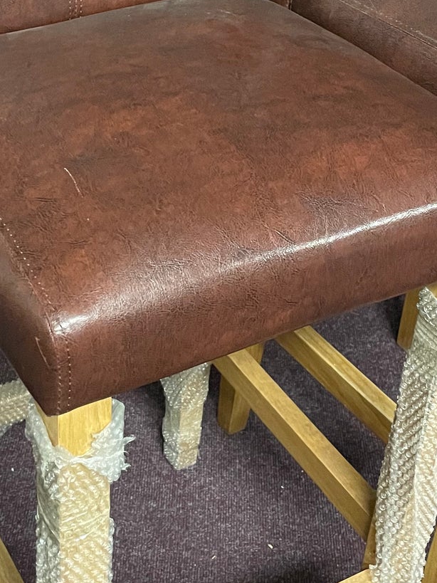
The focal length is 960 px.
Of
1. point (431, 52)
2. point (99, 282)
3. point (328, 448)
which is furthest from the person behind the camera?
point (328, 448)

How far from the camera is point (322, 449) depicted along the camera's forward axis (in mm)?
1024

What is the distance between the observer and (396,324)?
1521 mm

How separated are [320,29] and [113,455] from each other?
17.6 inches

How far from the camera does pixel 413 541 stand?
0.93 metres

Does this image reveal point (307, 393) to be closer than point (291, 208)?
No

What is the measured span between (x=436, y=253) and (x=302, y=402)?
0.67m

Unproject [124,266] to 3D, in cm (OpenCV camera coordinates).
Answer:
(-6, -2, 60)

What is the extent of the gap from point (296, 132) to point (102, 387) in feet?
0.80

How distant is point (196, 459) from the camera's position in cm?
127

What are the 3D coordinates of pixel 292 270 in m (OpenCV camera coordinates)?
(0.05, -0.01, 0.66)

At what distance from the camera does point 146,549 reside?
1170 mm

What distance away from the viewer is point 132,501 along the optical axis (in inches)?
48.1

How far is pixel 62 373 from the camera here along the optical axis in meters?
0.59

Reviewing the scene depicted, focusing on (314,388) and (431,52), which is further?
(314,388)

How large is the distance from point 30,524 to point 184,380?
258mm

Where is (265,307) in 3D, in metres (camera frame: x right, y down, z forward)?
(0.03, 0.01, 0.66)

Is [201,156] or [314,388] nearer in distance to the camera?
[201,156]

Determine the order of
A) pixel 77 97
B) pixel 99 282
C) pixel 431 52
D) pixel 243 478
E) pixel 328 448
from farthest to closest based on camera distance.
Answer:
1. pixel 243 478
2. pixel 328 448
3. pixel 431 52
4. pixel 77 97
5. pixel 99 282

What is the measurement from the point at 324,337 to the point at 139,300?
2.91ft

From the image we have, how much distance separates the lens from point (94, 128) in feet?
2.27

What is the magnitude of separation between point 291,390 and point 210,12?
0.66m

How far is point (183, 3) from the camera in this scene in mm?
891
